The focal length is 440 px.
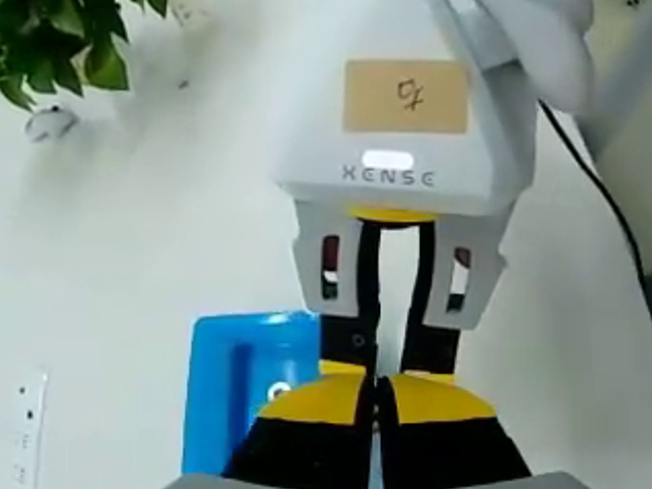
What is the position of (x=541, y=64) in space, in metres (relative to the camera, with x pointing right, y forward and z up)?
(0.045, 0.077, 0.037)

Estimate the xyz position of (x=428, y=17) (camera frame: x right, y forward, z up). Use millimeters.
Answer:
(21, 81, 48)

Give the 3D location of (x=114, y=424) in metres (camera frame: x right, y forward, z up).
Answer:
(-0.197, 0.346, -0.171)

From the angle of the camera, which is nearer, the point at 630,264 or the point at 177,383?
the point at 630,264

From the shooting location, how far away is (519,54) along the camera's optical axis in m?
0.080

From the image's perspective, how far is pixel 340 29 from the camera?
86 millimetres

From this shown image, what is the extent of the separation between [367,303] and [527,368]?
17.9cm

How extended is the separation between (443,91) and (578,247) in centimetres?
29.9

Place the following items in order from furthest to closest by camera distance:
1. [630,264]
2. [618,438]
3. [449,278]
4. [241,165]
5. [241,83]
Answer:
1. [241,83]
2. [241,165]
3. [630,264]
4. [618,438]
5. [449,278]

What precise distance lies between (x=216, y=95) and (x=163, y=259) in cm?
24.7

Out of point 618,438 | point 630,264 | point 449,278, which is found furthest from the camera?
point 630,264

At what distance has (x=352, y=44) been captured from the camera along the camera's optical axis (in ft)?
0.279

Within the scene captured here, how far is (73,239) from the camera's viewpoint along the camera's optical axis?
1.582 ft

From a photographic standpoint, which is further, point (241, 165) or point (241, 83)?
point (241, 83)

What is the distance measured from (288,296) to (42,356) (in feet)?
1.002

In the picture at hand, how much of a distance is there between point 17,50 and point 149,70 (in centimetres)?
26.5

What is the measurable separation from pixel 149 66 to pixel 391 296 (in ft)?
1.878

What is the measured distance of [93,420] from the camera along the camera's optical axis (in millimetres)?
353

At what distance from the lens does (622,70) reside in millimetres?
306

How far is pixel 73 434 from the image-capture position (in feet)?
1.144

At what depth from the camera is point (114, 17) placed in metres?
0.459

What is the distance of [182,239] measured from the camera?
43.2cm

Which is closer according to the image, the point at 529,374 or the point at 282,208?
the point at 529,374
